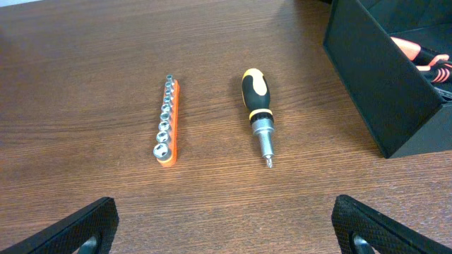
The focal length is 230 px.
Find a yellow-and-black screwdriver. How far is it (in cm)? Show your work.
Location: (255, 87)
Endpoints: (250, 120), (271, 115)
Size in pixels = √((271 - 250)² + (120 - 115)²) = 22 px
Physical size ≈ 2.3 cm
Distance = focal length · physical size / size in pixels = 230 · 2.3 / 22 = 24.0 cm
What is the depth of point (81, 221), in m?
0.07
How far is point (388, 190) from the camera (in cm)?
20.0
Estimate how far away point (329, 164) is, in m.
0.22
